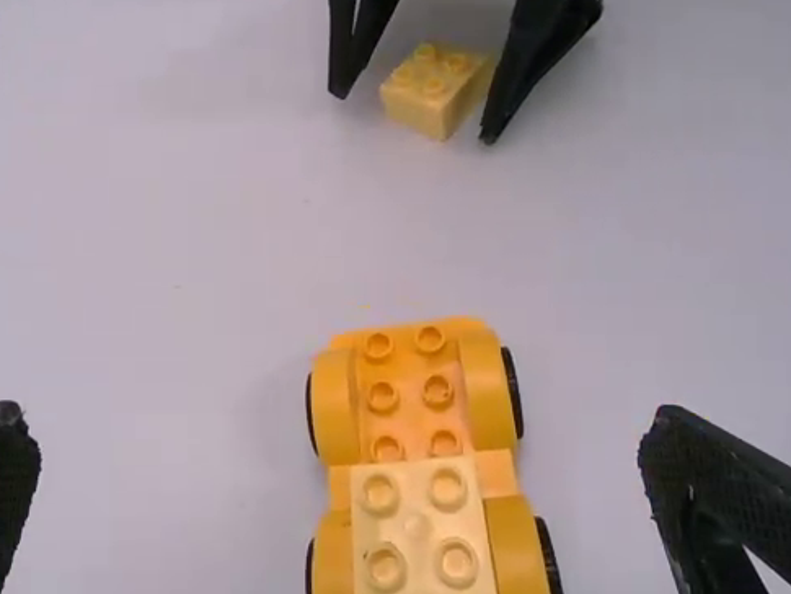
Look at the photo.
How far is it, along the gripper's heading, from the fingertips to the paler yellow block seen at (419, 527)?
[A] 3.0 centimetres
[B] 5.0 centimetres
A
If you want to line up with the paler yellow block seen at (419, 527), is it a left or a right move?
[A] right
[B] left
A
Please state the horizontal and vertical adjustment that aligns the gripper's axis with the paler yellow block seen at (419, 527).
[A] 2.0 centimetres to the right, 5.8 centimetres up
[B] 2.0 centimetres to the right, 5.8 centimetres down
B
